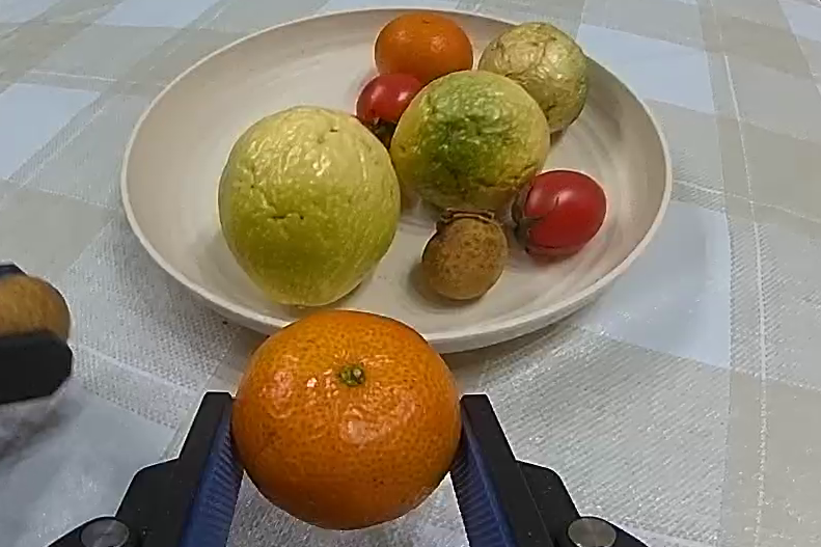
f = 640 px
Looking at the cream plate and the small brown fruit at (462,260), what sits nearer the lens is the small brown fruit.
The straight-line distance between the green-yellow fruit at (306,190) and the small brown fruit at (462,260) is 4.9 centimeters.
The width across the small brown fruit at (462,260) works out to 2.2 centimeters.
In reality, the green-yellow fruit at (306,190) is 5.2 centimeters wide.
